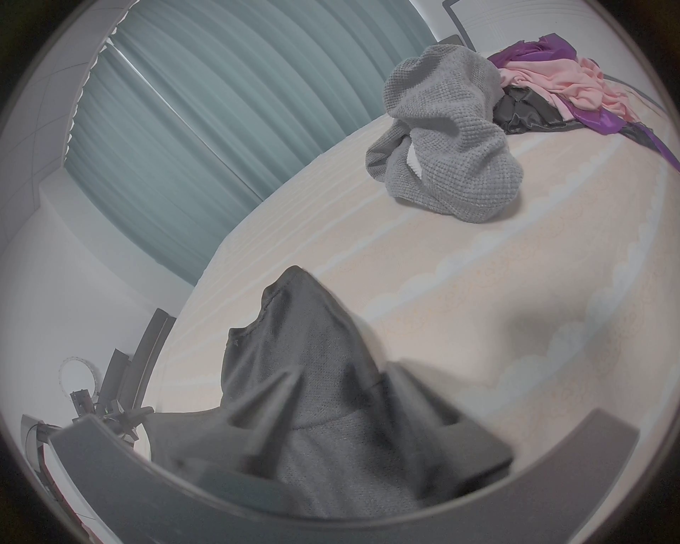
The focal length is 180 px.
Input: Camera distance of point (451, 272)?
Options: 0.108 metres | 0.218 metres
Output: 0.108 metres
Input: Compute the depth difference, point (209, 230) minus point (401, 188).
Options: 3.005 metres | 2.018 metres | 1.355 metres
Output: 1.355 metres
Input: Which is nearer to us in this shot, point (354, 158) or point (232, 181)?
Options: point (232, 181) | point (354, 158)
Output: point (354, 158)
